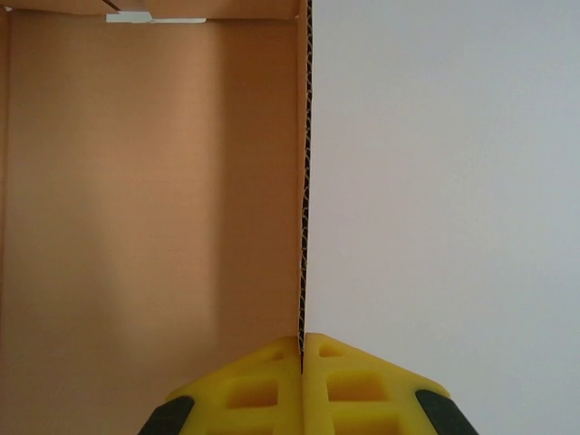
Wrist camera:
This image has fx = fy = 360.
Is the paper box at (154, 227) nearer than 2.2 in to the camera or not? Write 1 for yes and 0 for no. 0
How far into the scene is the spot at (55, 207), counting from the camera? Looks like 122 mm.
